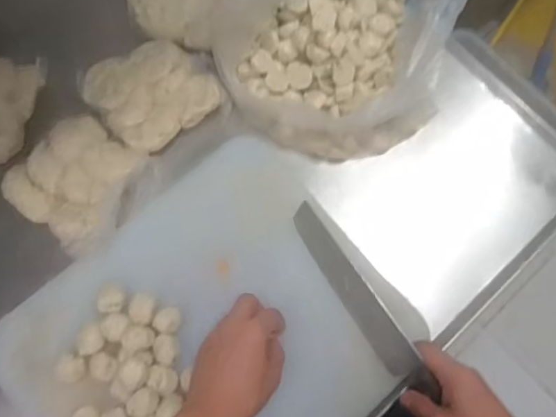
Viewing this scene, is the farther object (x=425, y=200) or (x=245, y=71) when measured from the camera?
(x=425, y=200)

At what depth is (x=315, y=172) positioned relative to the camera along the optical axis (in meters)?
0.680

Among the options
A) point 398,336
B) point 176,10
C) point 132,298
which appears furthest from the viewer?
point 176,10

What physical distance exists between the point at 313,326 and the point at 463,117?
34.5 centimetres

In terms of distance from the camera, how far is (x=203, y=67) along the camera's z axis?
2.316ft

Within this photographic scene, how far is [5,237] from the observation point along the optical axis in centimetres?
66.2

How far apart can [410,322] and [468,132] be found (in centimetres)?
27.7

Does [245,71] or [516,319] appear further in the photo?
[516,319]

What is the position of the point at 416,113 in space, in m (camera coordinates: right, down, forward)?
(0.173, -0.118, 0.628)

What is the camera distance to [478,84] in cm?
68.6

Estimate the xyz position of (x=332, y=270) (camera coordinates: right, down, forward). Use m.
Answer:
(0.063, 0.068, 0.591)

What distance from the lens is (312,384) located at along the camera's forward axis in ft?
1.992

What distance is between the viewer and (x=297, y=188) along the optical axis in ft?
2.182

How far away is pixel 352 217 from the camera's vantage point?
27.33 inches

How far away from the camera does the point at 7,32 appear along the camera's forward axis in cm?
74.1

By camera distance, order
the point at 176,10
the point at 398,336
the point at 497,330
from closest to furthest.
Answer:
the point at 398,336
the point at 176,10
the point at 497,330

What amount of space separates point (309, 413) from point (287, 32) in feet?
1.448

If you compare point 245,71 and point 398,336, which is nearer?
point 398,336

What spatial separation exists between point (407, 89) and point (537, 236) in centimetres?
25.4

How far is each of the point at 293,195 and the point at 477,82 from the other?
298 millimetres

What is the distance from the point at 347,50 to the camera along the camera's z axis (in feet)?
1.981

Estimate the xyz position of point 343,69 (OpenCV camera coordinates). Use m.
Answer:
(0.079, -0.164, 0.601)

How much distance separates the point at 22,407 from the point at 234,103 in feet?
1.379
